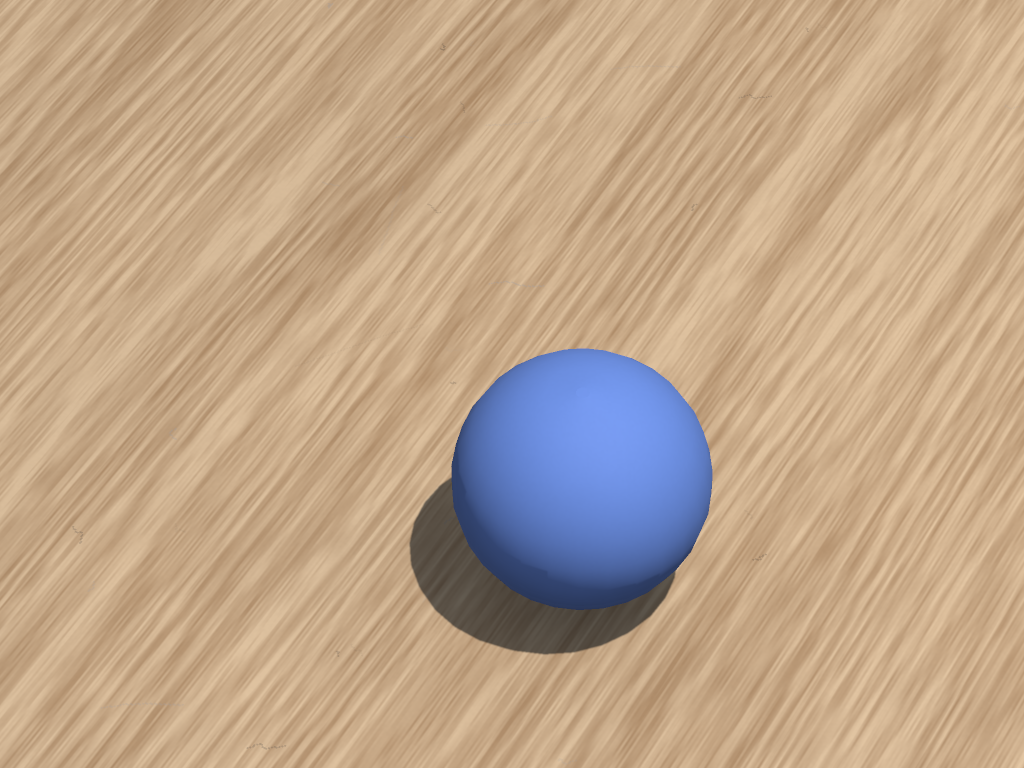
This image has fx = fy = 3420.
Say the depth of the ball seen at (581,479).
That's 59.3 centimeters.

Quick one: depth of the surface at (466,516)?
Roughly 60.7 centimeters from the viewpoint.

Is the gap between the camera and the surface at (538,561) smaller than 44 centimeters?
nope

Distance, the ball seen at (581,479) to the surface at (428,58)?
Close to 15.9 centimeters.

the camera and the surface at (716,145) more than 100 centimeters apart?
nope

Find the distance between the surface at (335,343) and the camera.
It's roughly 67.0 centimeters from the lens.

